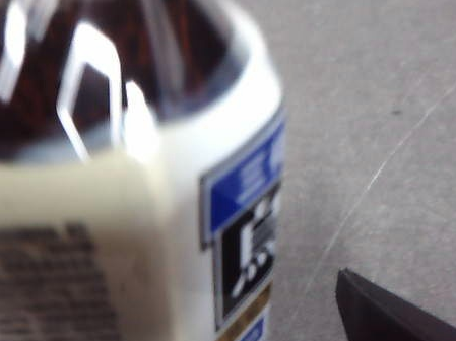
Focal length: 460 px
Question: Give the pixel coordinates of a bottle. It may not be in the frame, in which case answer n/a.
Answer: (89, 189)

